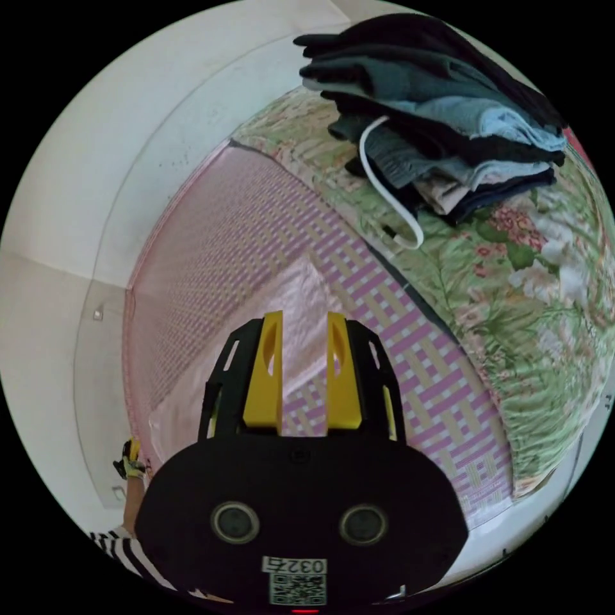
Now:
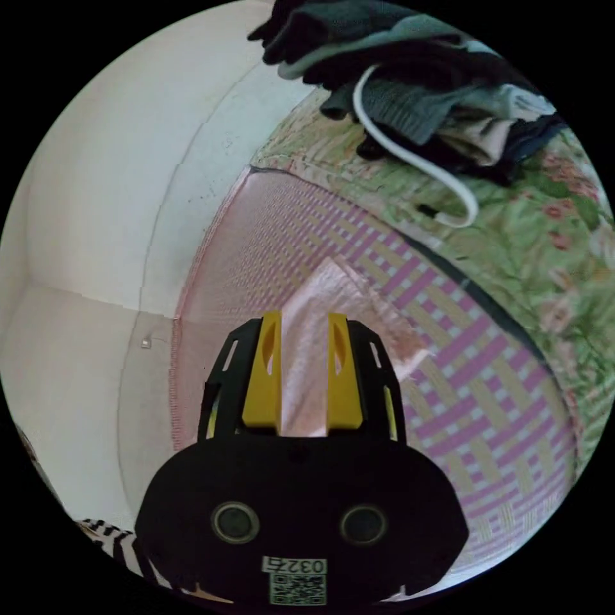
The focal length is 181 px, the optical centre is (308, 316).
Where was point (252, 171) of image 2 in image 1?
[230, 144]
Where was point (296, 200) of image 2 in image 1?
[277, 188]
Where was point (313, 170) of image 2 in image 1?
[300, 165]
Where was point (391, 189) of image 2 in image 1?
[366, 207]
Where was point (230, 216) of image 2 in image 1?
[201, 186]
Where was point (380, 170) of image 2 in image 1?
[360, 188]
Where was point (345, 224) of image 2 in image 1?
[322, 223]
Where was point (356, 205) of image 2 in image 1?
[333, 210]
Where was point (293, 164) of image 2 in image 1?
[280, 153]
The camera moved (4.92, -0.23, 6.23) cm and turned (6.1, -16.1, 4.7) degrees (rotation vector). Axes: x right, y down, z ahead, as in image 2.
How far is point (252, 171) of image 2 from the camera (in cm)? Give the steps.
In image 1: (230, 144)
Lens distortion: too large to triangulate
Depth by eye: about 98.6 cm
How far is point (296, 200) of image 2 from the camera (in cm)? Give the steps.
In image 1: (277, 188)
Lens distortion: too large to triangulate
Depth by eye: about 44.1 cm
